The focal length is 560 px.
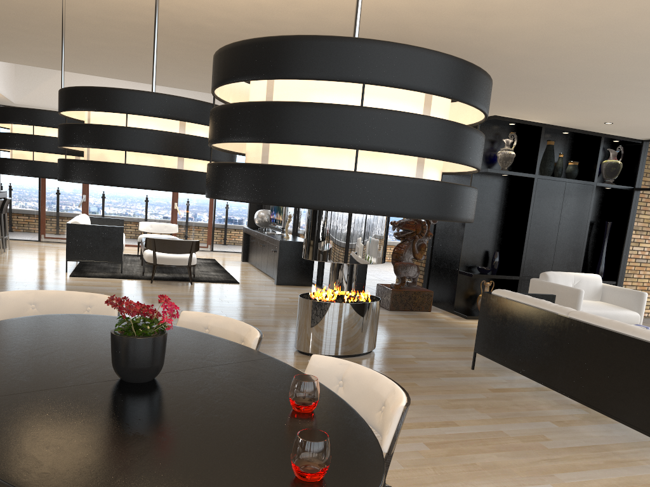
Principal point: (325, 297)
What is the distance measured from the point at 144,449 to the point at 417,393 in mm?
3274

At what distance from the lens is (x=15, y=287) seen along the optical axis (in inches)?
278

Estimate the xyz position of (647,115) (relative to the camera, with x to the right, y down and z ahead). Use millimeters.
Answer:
(3680, -2082, 6402)

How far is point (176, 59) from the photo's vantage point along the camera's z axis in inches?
231

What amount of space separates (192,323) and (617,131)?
7119 mm

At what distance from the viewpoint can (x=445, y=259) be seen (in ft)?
27.3

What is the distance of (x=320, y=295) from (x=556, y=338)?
206 centimetres

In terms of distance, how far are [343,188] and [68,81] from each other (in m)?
12.2

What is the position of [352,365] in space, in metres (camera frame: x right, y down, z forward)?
(0.11, 0.27, 2.24)

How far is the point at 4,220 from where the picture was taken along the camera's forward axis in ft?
34.0

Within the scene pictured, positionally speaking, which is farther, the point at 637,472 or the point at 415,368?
the point at 415,368

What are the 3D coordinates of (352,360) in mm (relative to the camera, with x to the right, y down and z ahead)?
(256, 589, 5203)

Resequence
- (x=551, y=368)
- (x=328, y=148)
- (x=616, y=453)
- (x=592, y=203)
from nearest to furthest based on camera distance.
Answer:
(x=328, y=148) < (x=616, y=453) < (x=551, y=368) < (x=592, y=203)

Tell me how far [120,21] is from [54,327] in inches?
130

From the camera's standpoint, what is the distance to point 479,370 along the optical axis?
529 centimetres

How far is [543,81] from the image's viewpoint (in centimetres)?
531

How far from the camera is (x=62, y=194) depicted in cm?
1200

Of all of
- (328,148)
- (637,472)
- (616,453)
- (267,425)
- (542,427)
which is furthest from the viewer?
(542,427)

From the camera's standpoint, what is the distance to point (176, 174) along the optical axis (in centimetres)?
157

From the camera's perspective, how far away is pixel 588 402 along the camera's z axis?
3957 millimetres

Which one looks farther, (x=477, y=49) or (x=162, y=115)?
(x=477, y=49)

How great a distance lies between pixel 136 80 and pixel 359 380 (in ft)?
21.2

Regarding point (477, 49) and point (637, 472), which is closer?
point (637, 472)
